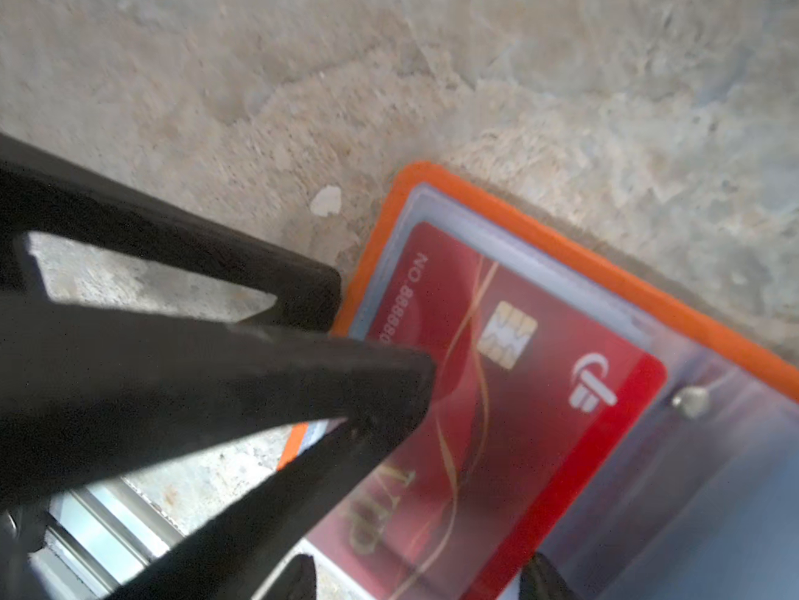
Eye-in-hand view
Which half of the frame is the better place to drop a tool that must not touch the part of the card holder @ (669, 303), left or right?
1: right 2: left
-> 2
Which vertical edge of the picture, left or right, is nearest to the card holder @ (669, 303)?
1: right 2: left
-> 1
